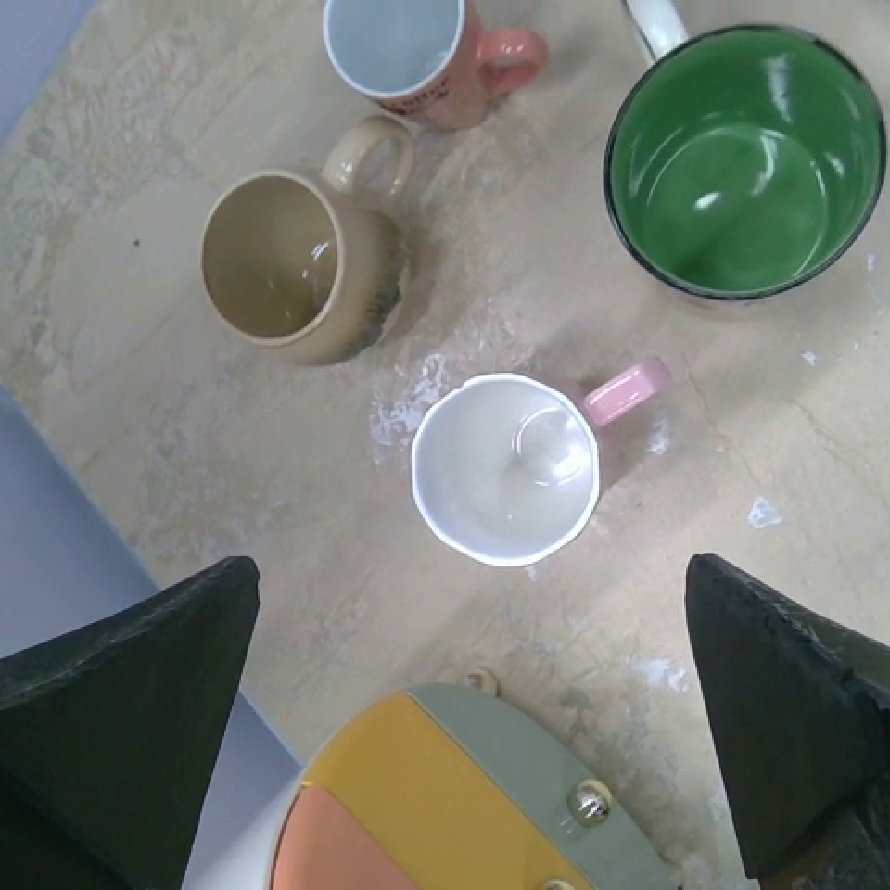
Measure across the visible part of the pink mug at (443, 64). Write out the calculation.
Physical span ≈ 9.9 cm
Endpoints: (332, 64), (544, 64)
Span in pixels = 544 - 332 = 212 px
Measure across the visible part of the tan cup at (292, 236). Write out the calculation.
Physical span ≈ 9.9 cm
Endpoints: (205, 230), (403, 245)
Span in pixels = √((403 - 205)² + (245 - 230)²) = 199 px
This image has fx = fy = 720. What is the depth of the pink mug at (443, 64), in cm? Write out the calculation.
Distance = focal length × physical span / span in pixels = 720 × 9.9 / 212 = 33.6 cm
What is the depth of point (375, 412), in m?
0.442
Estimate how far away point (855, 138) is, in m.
0.277
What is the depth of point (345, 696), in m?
0.470
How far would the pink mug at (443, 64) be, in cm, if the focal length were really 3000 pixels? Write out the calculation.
Distance = focal length × physical span / span in pixels = 3000 × 9.9 / 212 = 140.1 cm
